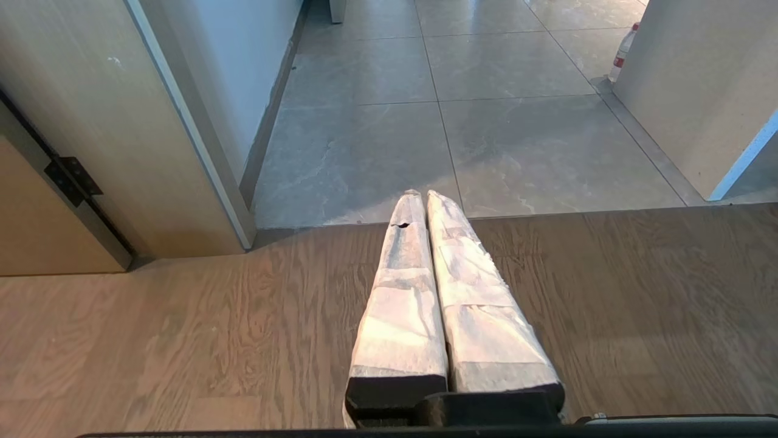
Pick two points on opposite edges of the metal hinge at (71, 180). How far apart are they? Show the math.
True size ≈ 6.1 cm
Opposite edges: (61, 190), (85, 169)
Size in the image = √((85 - 61)² + (190 - 169)²) = 32 px
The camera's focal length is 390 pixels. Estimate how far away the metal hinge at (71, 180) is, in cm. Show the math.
Depth = focal length × true size / size in the image = 390 × 6.1 / 32 = 74.3 cm
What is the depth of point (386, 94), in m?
1.51
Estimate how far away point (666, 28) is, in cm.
116.4
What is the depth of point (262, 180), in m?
1.18
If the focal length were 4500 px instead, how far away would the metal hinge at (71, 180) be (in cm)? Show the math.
Depth = focal length × true size / size in the image = 4500 × 6.1 / 32 = 857.8 cm
